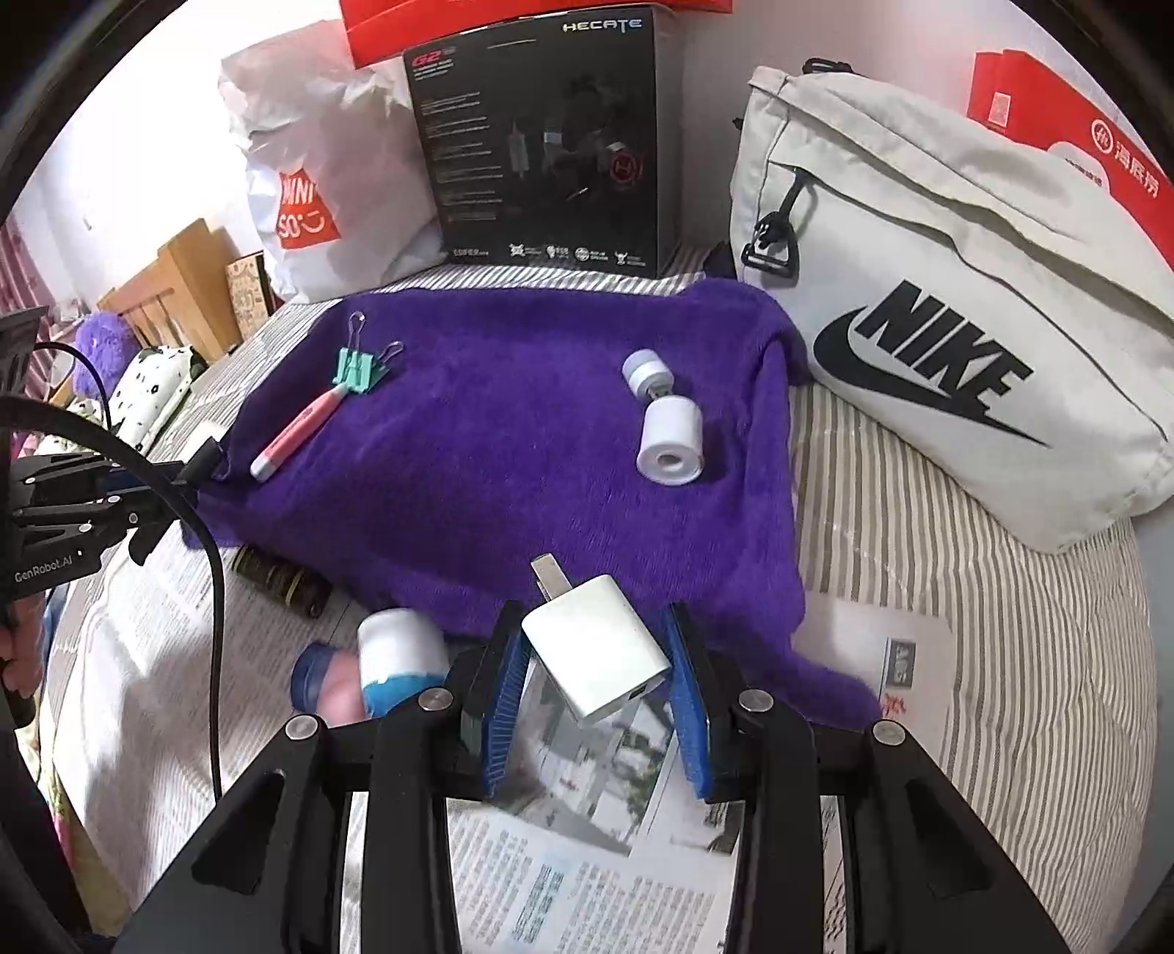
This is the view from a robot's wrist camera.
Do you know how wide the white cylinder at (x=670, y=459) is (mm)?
27 mm.
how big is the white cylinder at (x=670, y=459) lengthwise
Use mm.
42 mm.
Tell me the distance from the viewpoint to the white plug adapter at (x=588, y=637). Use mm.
100 mm.
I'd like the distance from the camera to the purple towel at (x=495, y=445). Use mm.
235 mm.
